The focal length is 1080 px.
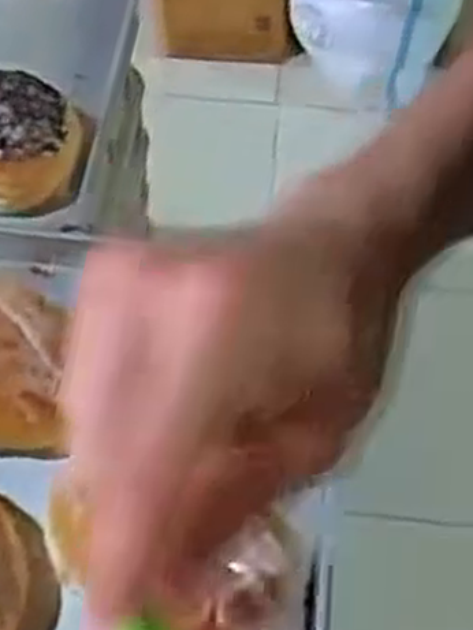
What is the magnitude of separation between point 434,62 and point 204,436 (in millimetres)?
1711

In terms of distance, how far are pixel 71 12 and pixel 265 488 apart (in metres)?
0.742

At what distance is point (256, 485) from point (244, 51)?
6.041 feet

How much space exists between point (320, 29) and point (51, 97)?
3.698ft

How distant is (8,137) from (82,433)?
0.508 m

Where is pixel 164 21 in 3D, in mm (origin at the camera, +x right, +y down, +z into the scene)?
(-135, -551, 1972)

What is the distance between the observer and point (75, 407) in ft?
0.918

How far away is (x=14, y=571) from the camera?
0.572 meters

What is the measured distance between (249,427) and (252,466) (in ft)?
0.033

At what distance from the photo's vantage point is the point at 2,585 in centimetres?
56.6

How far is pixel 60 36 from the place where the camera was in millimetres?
944

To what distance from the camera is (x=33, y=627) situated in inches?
22.49

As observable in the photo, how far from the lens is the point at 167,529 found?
26.1 centimetres

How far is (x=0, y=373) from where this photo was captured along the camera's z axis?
0.623m

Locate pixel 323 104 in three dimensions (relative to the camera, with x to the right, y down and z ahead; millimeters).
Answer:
(165, -401, 2022)

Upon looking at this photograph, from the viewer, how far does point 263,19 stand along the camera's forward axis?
1.975 m

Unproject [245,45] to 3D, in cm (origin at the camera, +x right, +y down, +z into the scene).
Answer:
(1.7, -51.8, 203.0)

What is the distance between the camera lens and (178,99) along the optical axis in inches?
77.93
